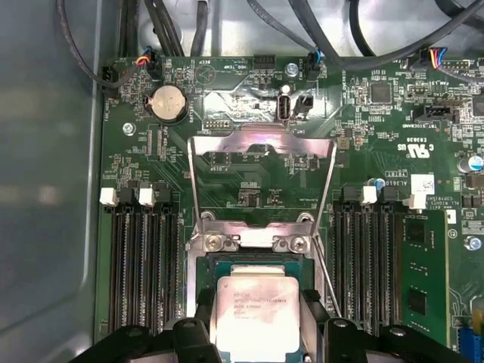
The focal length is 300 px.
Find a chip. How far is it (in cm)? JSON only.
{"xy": [380, 90], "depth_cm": 17.3}
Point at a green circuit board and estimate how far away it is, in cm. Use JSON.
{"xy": [365, 110], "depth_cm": 17.2}
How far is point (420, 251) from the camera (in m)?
0.145
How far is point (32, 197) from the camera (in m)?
0.123
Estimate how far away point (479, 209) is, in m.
0.166
